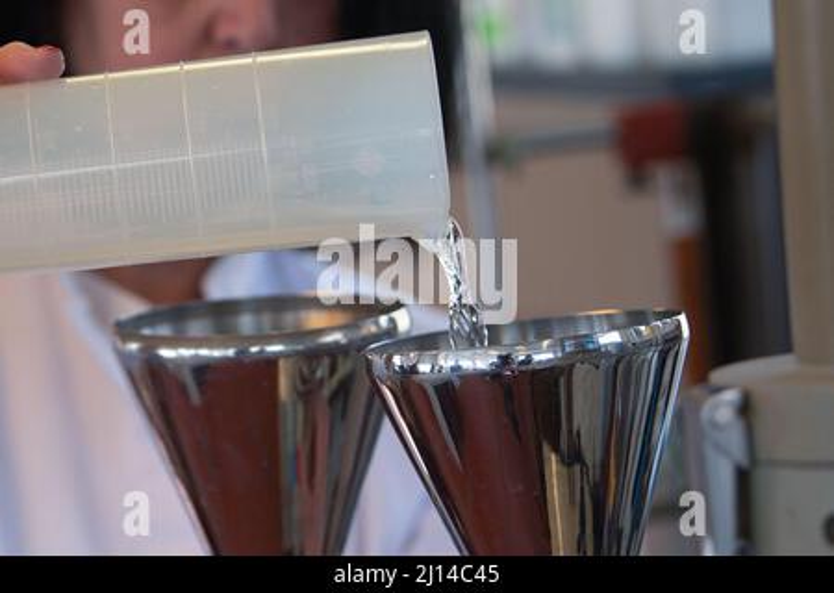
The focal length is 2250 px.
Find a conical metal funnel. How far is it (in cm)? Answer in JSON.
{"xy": [538, 427], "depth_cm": 74.6}
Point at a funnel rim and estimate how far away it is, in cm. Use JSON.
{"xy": [534, 347], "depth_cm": 72.7}
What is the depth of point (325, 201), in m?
0.738
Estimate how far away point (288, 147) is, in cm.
73.9
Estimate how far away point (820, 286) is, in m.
0.846
